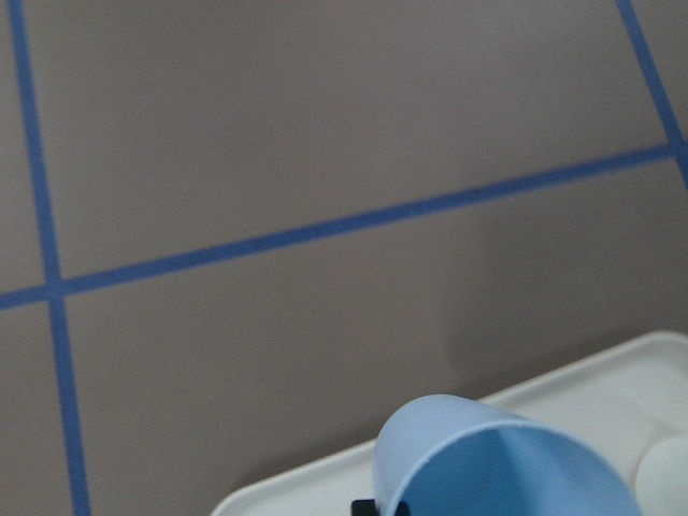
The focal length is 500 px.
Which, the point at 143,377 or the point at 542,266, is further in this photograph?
the point at 542,266

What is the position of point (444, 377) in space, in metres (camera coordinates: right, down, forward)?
(0.063, 0.074, 0.317)

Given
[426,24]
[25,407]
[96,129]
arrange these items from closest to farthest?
[25,407] → [96,129] → [426,24]

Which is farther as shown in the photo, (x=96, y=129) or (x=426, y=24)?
(x=426, y=24)

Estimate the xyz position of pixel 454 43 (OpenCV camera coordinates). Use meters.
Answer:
(0.080, -0.158, 0.363)

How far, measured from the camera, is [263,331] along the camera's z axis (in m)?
0.317

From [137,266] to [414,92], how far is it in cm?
22.1

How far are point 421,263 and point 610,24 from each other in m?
0.243

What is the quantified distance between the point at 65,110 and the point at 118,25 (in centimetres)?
7.4

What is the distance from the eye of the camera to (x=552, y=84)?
0.363m

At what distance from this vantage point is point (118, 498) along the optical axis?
0.293 metres

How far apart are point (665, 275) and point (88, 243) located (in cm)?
38.5

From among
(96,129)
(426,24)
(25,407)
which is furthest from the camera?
(426,24)

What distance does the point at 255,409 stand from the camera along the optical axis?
30.6 centimetres

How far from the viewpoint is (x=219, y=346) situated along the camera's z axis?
313 millimetres

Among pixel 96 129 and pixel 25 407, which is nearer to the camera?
pixel 25 407

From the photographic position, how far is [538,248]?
13.36 inches

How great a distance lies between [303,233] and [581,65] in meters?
0.242

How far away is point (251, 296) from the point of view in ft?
1.059

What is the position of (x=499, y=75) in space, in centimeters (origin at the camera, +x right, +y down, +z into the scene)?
(11.2, -13.4, 36.0)

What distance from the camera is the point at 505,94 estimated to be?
35.8 cm

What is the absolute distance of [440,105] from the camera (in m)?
0.352

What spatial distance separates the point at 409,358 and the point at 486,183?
0.130 meters
